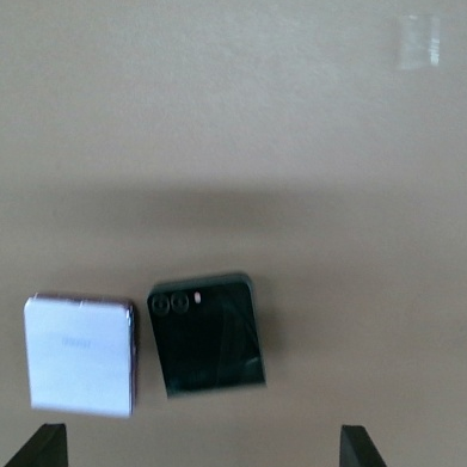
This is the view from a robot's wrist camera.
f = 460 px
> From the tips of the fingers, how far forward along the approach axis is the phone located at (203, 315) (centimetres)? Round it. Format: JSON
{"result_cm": 15}
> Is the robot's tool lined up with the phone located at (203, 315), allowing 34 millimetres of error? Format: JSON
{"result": true}
